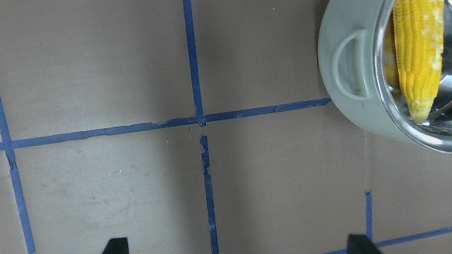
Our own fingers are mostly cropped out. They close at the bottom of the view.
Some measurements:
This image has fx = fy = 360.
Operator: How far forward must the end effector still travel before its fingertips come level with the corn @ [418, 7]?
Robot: I'd say 10.0 inches.
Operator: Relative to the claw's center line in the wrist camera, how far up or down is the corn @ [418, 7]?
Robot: 5.9 inches up.
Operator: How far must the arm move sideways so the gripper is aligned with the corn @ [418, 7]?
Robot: Probably 8.6 inches right.
